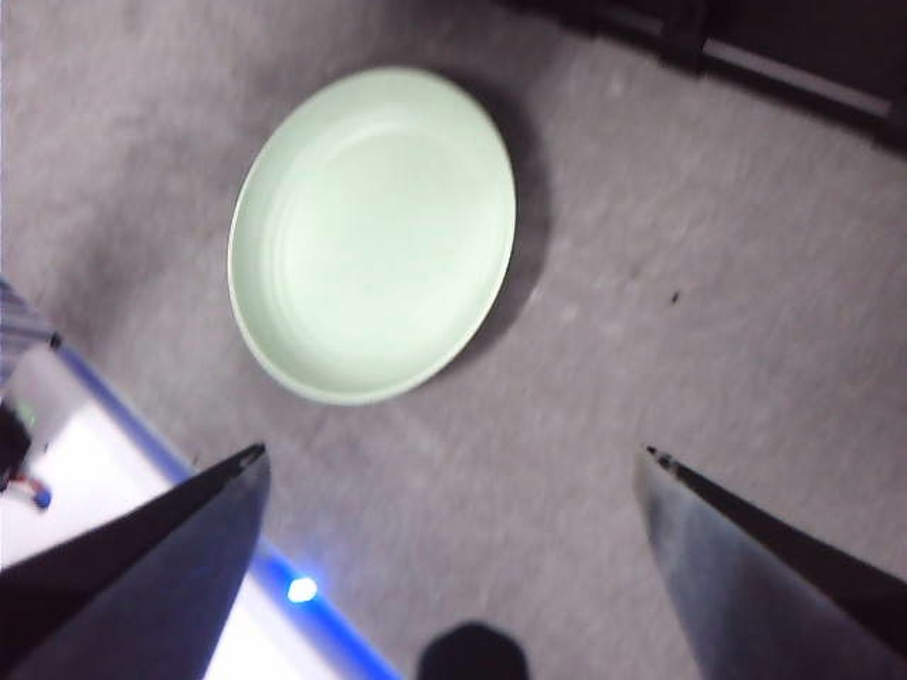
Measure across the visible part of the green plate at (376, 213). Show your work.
Physical size ≈ 20.4 cm
Edge pixels: (317, 398), (425, 73)
Size in pixels = √((425 - 317)² + (398 - 73)²) = 342 px
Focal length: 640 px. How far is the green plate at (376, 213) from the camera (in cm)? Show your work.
Depth = focal length · physical size / size in pixels = 640 · 20.4 / 342 = 38.2 cm
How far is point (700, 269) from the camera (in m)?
0.326
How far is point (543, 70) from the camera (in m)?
0.378
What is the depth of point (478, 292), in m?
0.369
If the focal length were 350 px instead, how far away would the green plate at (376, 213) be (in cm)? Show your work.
Depth = focal length · physical size / size in pixels = 350 · 20.4 / 342 = 20.9 cm
